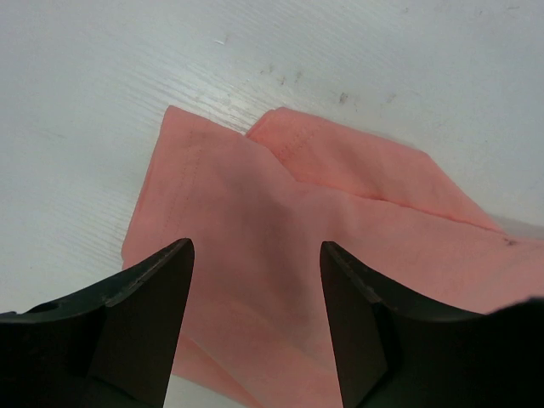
The 3D distance between the spot at (83, 317) and the spot at (420, 262) comes to 7.5 inches.
The 3D distance between the spot at (249, 223) and the spot at (172, 240) comes to 1.8 inches.
The 3D distance between the spot at (266, 52) and the spot at (302, 232) comes to 4.2 inches.
Seen from the camera, the spot at (420, 262) lies at a depth of 8.0 inches.
From the viewpoint of this photo, the spot at (65, 240) is 7.5 inches away.
The distance from the camera to the spot at (83, 317) is 2.4 inches.
The depth of the spot at (302, 232) is 7.6 inches.
From the viewpoint of this photo, the spot at (249, 223) is 7.7 inches away.
